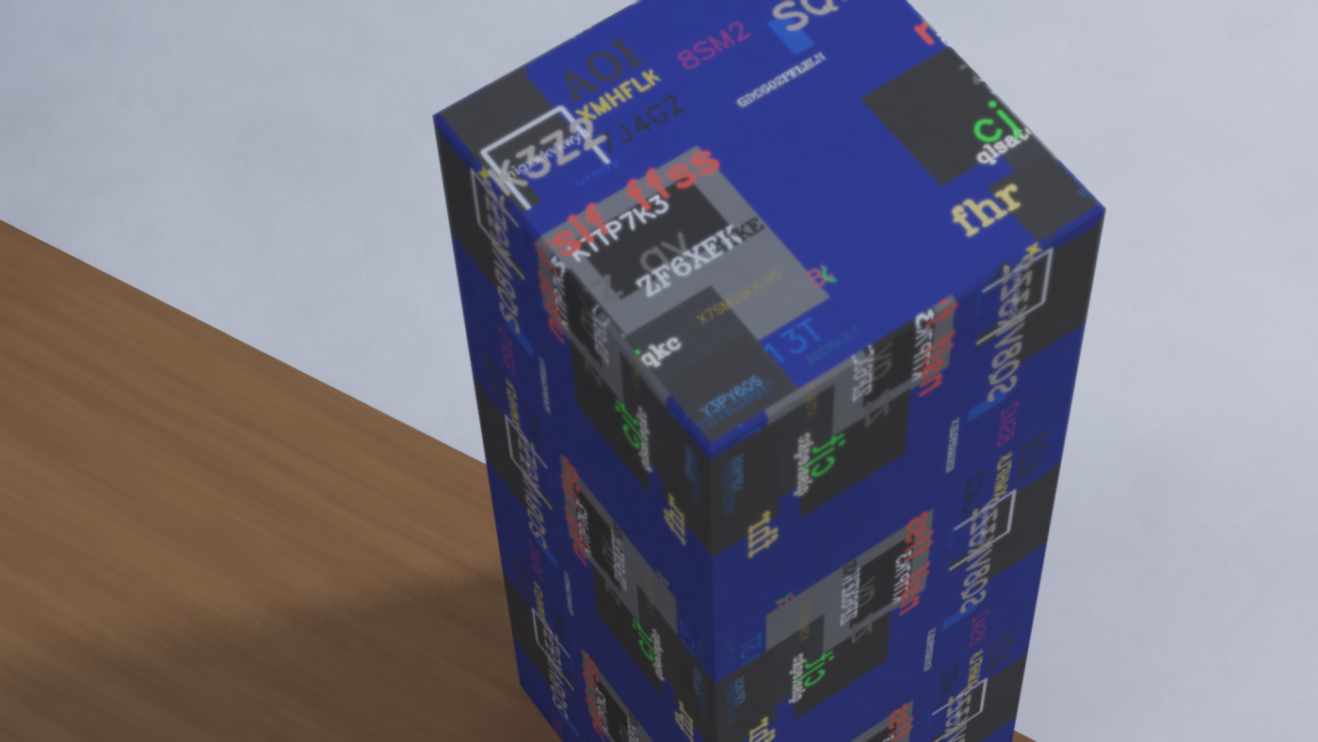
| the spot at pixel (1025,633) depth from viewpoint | 540 mm |
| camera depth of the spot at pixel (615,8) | 699 mm |
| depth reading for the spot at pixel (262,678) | 607 mm |
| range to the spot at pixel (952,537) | 484 mm |
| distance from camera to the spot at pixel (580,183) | 431 mm |
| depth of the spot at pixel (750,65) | 441 mm |
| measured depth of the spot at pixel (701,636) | 461 mm |
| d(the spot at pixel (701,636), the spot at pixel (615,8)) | 271 mm |
